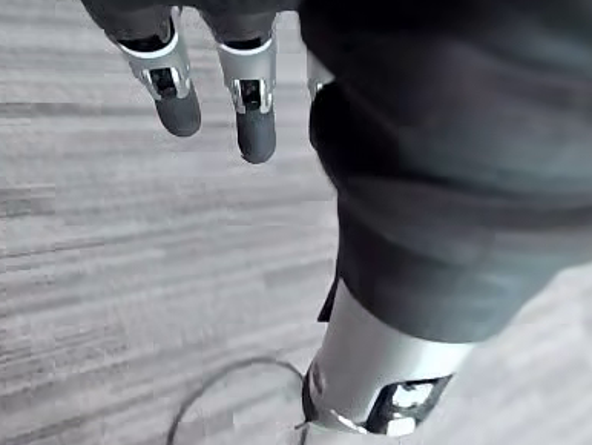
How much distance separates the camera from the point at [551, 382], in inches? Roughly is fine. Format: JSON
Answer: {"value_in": 42}
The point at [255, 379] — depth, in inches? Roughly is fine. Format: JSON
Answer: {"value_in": 25}
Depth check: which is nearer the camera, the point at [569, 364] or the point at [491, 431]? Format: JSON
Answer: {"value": "point at [491, 431]"}
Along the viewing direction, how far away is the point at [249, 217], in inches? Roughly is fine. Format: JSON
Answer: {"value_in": 25}
